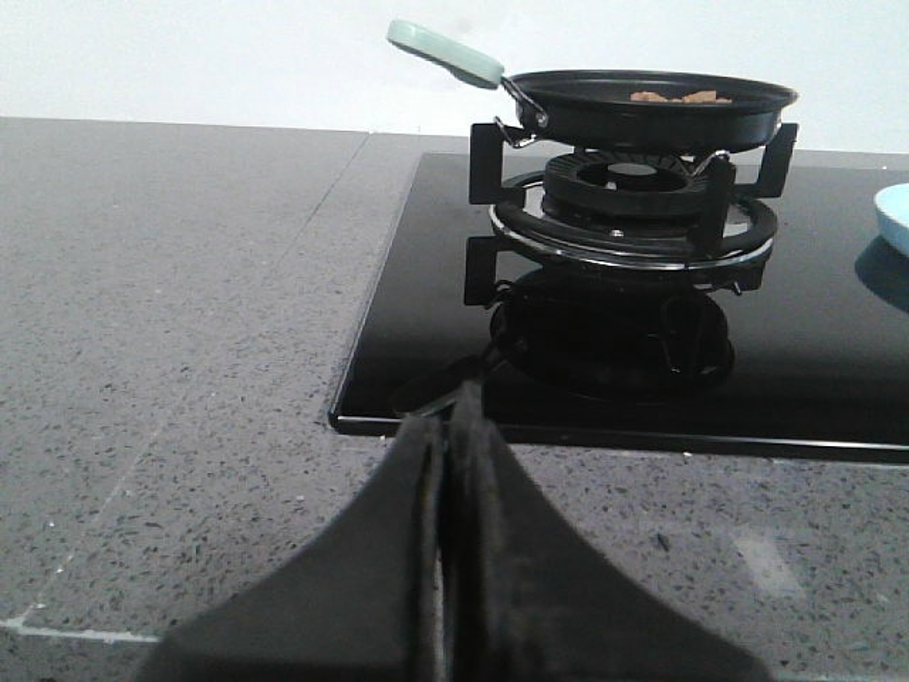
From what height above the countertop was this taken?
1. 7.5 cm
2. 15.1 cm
2
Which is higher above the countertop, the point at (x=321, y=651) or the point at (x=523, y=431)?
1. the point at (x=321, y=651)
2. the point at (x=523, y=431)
1
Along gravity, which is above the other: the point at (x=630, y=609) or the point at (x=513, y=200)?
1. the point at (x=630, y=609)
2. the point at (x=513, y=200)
1
